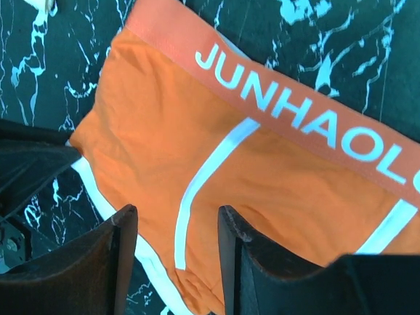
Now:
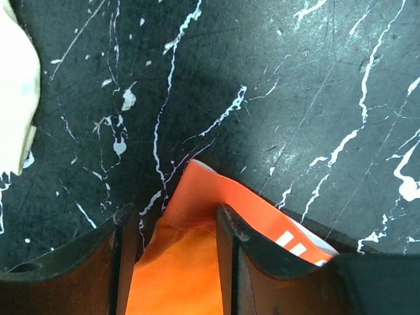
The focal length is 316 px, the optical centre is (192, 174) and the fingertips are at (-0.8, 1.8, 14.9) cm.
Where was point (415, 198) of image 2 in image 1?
[295, 21]
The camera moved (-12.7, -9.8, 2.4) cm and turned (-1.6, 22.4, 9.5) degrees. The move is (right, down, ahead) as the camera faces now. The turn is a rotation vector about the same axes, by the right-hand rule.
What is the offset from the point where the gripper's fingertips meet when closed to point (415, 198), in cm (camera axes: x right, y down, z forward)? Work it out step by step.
Match in image 1: (295, 21)
Lens distortion: small
Without the rotation = (295, 21) rotated by (1.6, -22.4, -9.5) degrees = (142, 11)
Parallax in x = 142 - 415 = -273 px
Pixels from centre = 142 - 192 = -50 px
Depth = (focal length · move right - pixels from centre · move ahead) / parallax = (316 · (-12.7) - (-50) · 2.4) / (-273) = (-4013.2 - (-120)) / (-273) = -3893.2 / (-273) = 14.3 cm
Right of the camera = (x - centre x) · depth / focal length = (415 - 192) · 14.3 / 316 = 10.1 cm
Down from the camera = (y - centre y) · depth / focal length = (198 - 174) · 14.3 / 316 = 1.1 cm
From the fingertips = (right, down, depth) - fingertips = (10.1, 1.1, 14.3) - (-0.8, 1.8, 14.9) = (10.9, -0.7, -0.6) cm
Between the fingers? no
